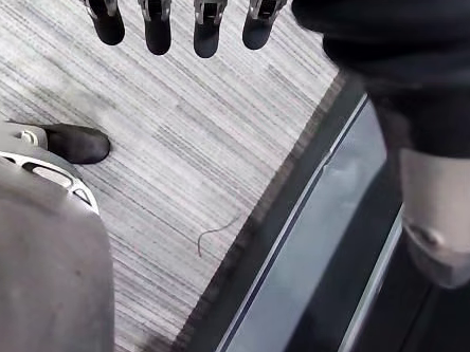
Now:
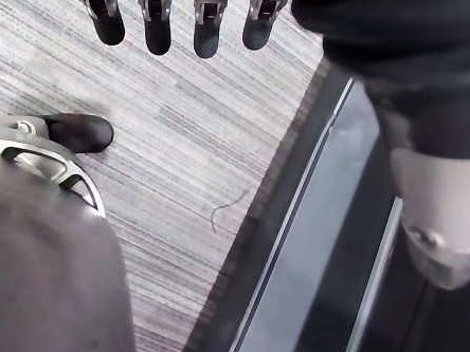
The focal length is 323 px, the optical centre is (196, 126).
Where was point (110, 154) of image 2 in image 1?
[104, 168]
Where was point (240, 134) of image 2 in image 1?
[236, 160]
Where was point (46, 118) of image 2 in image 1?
[46, 128]
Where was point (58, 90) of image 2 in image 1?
[61, 101]
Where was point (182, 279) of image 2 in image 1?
[162, 300]
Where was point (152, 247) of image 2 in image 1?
[136, 265]
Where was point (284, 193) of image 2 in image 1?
[272, 225]
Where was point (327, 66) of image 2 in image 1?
[330, 101]
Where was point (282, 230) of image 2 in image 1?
[268, 260]
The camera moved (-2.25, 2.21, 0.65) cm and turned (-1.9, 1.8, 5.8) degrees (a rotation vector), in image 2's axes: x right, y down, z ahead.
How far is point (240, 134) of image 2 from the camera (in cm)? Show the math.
Match in image 1: (236, 160)
Lens distortion: small
With the camera's turn undone = (236, 160) rotated by (1.9, -1.8, -5.8) degrees = (228, 145)
Parallax in x = 228 - 240 = -12 px
Pixels from centre = 228 - 196 = 32 px
Depth = (focal length * move right - pixels from centre * move ahead) / parallax = (323 * (-2.25) - 32 * 0.65) / (-12) = (-726.75 - 20.8) / (-12) = -747.55 / (-12) = 62.3 cm
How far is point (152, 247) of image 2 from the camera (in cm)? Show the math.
Match in image 1: (136, 265)
Lens distortion: small
With the camera's turn undone = (136, 265) rotated by (1.9, -1.8, -5.8) degrees = (140, 259)
Parallax in x = 140 - 152 = -12 px
Pixels from centre = 140 - 196 = -56 px
Depth = (focal length * move right - pixels from centre * move ahead) / parallax = (323 * (-2.25) - (-56) * 0.65) / (-12) = (-726.75 - (-36.4)) / (-12) = -690.35 / (-12) = 57.5 cm
